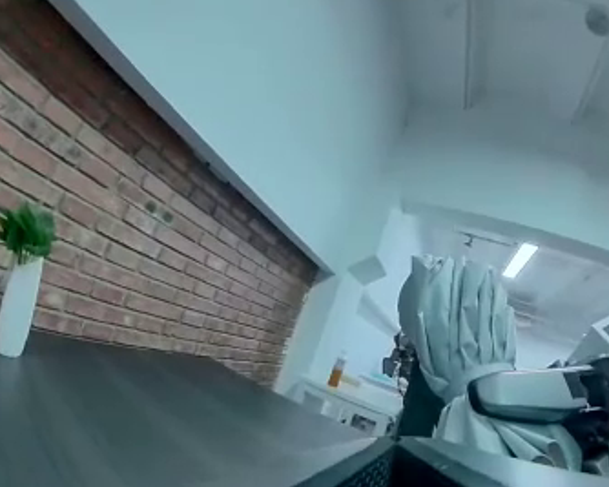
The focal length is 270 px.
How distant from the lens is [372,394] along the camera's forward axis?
1.551 metres

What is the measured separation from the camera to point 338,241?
1.756 m

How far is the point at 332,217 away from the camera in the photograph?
1.652m

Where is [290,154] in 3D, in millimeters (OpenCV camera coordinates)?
(-67, -387, 1243)

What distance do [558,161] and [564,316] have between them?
380.4 centimetres

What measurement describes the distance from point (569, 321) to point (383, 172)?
4.601 metres

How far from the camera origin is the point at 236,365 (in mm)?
1340

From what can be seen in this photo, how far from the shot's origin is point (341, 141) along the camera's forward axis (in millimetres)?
1566

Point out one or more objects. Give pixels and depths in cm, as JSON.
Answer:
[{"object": "umbrella", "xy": [456, 329], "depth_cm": 16.5}]

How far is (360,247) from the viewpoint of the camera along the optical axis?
1799 millimetres

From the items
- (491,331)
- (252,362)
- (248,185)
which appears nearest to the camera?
(491,331)

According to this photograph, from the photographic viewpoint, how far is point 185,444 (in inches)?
17.02

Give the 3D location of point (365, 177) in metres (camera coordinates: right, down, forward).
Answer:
(0.402, -0.463, 1.900)

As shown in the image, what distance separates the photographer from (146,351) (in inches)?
36.02

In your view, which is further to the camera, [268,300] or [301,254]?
[301,254]

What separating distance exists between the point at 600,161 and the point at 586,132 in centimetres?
32.8

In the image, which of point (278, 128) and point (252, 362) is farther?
point (252, 362)

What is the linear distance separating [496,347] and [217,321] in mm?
1225
